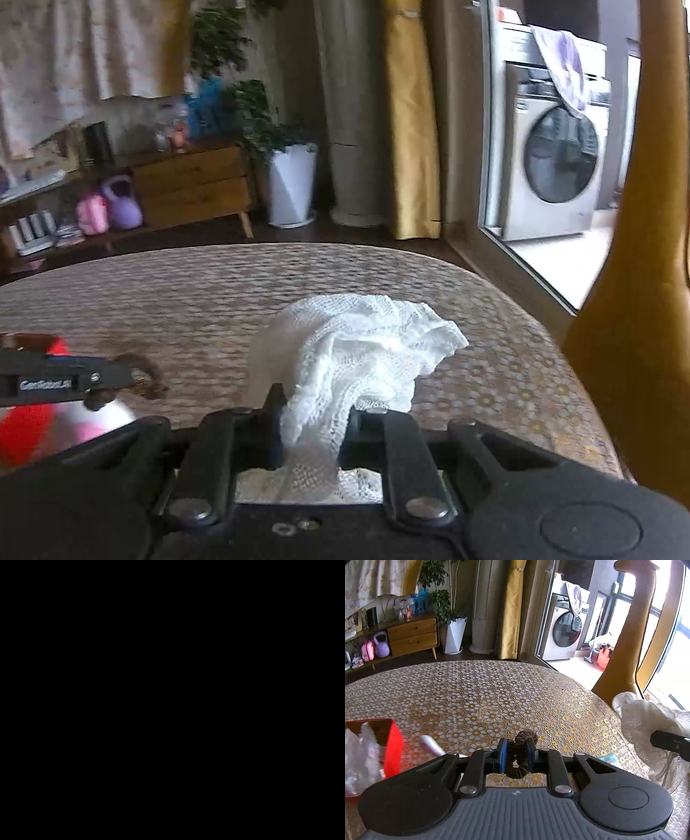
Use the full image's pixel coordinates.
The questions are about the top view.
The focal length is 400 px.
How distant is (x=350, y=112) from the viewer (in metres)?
1.62

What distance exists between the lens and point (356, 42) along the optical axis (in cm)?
143.9

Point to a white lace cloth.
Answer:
[356, 353]

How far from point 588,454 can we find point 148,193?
1825mm

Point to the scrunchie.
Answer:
[145, 372]

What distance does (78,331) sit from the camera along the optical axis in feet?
1.79

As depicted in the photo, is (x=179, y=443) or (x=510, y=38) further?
(x=510, y=38)

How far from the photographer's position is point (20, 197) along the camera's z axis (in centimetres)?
152.0

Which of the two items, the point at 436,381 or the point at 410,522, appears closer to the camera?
the point at 410,522

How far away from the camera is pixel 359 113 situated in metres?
1.61

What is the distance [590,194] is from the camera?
1.73 meters

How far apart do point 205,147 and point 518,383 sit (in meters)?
1.64

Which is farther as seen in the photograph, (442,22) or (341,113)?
(341,113)

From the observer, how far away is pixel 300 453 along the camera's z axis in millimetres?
105

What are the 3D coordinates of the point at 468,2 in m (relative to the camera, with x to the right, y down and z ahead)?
(0.471, -1.008, 1.167)

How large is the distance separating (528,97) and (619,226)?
3.533 ft

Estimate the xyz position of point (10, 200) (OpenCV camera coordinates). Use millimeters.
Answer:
(-1690, -435, 1505)

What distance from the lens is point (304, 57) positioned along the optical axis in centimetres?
164.3

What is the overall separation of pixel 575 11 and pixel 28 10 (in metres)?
2.71
